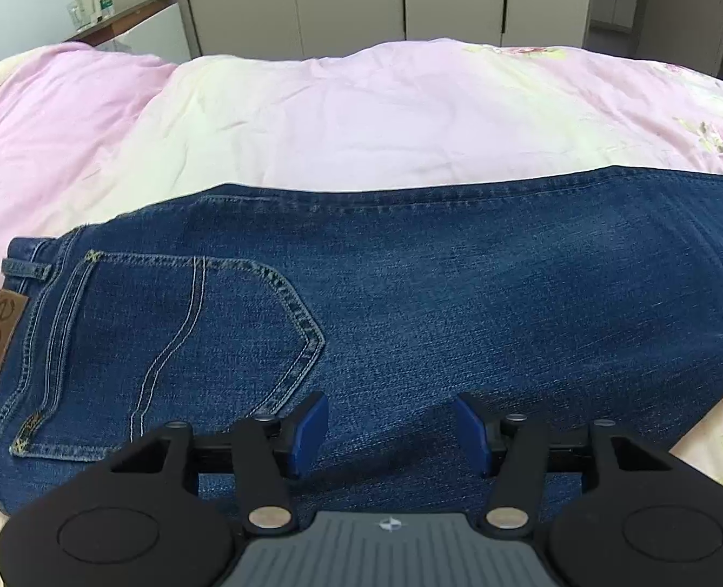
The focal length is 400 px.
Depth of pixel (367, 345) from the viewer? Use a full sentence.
The picture puts pixel (367, 345) at a depth of 198 millimetres.
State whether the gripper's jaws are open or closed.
The gripper's jaws are open.
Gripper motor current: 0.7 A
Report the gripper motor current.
0.7 A
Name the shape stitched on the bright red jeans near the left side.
The jeans are dark blue, not red, and the stitched shape on the left is a pointed pocket.
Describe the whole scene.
A pair of dark blue jeans lies across a bed covered with pale pink and cream fabric that has some floral patterning. A black gripper with blue-tipped fingers reaches in from the bottom of the view. Pale cabinet-like panels stand in the background.
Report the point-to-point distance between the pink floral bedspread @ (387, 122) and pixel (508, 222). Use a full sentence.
Measured in 3D, the distance from the pink floral bedspread @ (387, 122) to pixel (508, 222) is 180 millimetres.
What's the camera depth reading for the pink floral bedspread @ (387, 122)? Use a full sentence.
From the lens, the pink floral bedspread @ (387, 122) is about 370 millimetres away.
